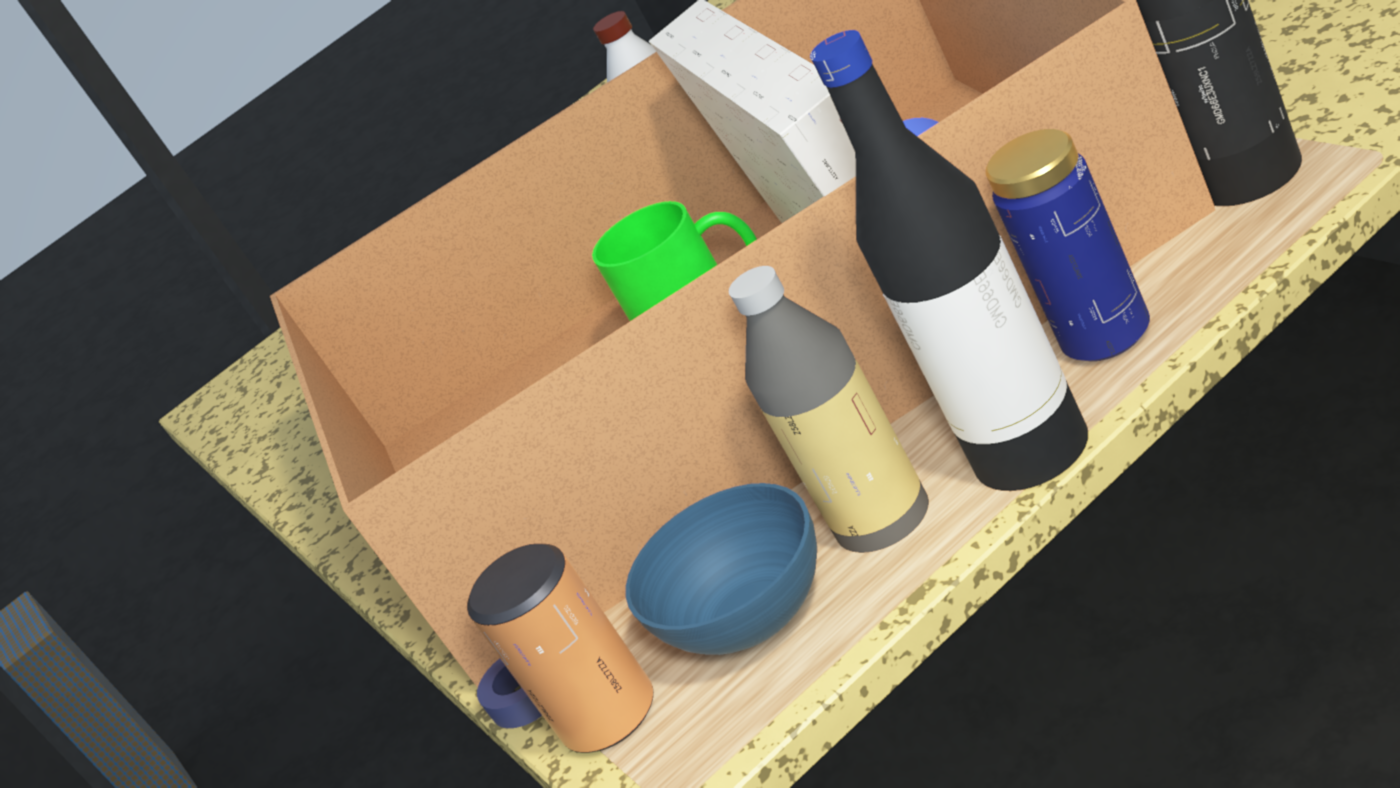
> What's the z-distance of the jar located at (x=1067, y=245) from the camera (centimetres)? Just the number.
112
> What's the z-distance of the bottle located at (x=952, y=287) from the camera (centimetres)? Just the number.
103
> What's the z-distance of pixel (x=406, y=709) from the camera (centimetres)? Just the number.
265
